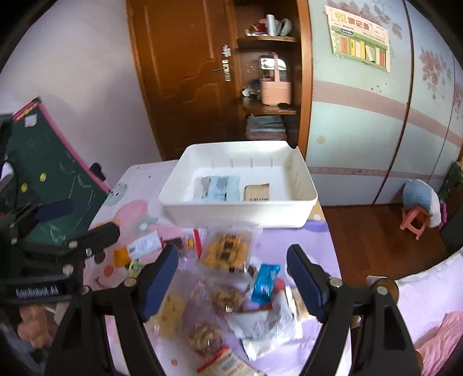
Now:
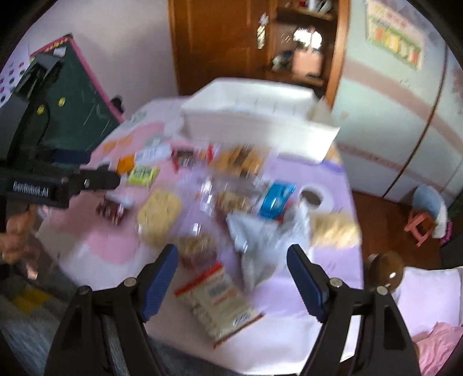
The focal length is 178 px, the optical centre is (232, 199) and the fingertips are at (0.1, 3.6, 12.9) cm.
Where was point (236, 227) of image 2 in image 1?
[233, 325]
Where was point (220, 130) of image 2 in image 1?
[202, 218]
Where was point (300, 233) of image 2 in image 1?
[286, 322]
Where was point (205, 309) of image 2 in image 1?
out of view
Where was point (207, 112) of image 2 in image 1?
[184, 204]
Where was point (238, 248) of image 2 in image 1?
[238, 337]
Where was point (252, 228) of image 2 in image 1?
[246, 326]
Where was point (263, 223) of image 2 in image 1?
[255, 318]
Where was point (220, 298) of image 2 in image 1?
[231, 371]
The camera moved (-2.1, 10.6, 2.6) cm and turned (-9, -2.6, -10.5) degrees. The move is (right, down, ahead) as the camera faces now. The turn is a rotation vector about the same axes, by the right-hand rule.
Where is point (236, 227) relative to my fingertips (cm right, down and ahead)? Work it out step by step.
Match in image 1: (233, 325)
Lens distortion: too large to triangulate
Depth ≈ 19.8 cm
Right of the camera = (x − centre x) × depth ÷ focal length = (236 − 232) × 19.8 ÷ 178 = 0.4 cm
Down from the camera = (y − centre y) × depth ÷ focal length = (227 − 199) × 19.8 ÷ 178 = 3.1 cm
Offset = (right, down, depth) − fingertips = (0.4, 3.1, 19.8) − (0.1, 3.6, 12.9) = (0.3, -0.5, 6.9) cm
Between the fingers? no
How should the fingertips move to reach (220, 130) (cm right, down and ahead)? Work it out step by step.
Match in image 1: (202, 218)
Lens distortion: too large to triangulate
Depth ≈ 33.0 cm
Right of the camera ≈ -2.3 cm
Down from the camera ≈ -13.5 cm
Offset = (right, down, depth) − fingertips = (-2.3, -13.5, 33.0) − (0.1, 3.6, 12.9) = (-2.4, -17.1, 20.1) cm
Between the fingers? no
